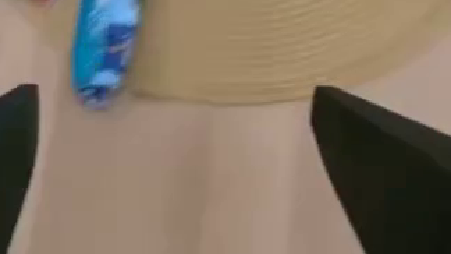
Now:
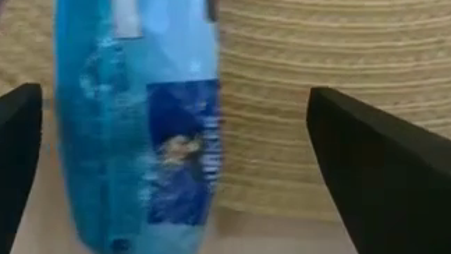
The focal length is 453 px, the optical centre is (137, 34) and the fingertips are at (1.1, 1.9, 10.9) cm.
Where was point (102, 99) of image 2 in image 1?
[91, 26]
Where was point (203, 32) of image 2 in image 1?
[133, 7]
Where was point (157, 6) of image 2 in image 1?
out of view
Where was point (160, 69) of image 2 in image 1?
[114, 18]
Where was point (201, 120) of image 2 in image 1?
[125, 38]
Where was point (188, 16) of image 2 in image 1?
[127, 0]
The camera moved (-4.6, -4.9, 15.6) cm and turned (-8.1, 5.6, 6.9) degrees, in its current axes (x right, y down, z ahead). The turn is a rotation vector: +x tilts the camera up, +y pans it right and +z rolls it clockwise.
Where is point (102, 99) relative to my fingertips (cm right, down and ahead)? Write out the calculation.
Match in image 1: (91, 26)
Lens distortion: small
With the camera's turn undone = (91, 26) rotated by (8.1, -5.6, -6.9) degrees = (40, -31)
Shift in y = -31 - 99 = -130 px
Pixels from centre = -31 - 34 = -65 px
Depth = (focal length · move down - pixels from centre · move ahead) / shift = (453 · (-4.9) - (-65) · 15.6) / (-130) = (-2219.7 - (-1014)) / (-130) = -1205.7 / (-130) = 9.3 cm
Right of the camera = (x - centre x) · depth / focal length = (102 - 137) · 9.3 / 453 = -0.7 cm
Down from the camera = (y - centre y) · depth / focal length = (99 - 34) · 9.3 / 453 = 1.3 cm
Offset = (right, down, depth) - fingertips = (-0.7, 1.3, 9.3) - (1.1, 1.9, 10.9) = (-1.8, -0.6, -1.6) cm
If I closed now, would that point be between the fingertips? maybe
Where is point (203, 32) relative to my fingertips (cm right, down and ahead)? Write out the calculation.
Match in image 1: (133, 7)
Lens distortion: small
With the camera's turn undone = (133, 7) rotated by (8.1, -5.6, -6.9) degrees = (81, -55)
Shift in x = 81 - 203 = -122 px
Pixels from centre = 81 - 137 = -56 px
Depth = (focal length · move right - pixels from centre · move ahead) / shift = (453 · (-4.6) - (-56) · 15.6) / (-122) = (-2083.8 - (-873.6)) / (-122) = -1210.2 / (-122) = 9.9 cm
Right of the camera = (x - centre x) · depth / focal length = (203 - 137) · 9.9 / 453 = 1.4 cm
Down from the camera = (y - centre y) · depth / focal length = (32 - 34) · 9.9 / 453 = 0.0 cm
Offset = (right, down, depth) - fingertips = (1.4, 0.0, 9.9) - (1.1, 1.9, 10.9) = (0.3, -1.9, -1.0) cm
If I closed now, would that point be between the fingertips? no
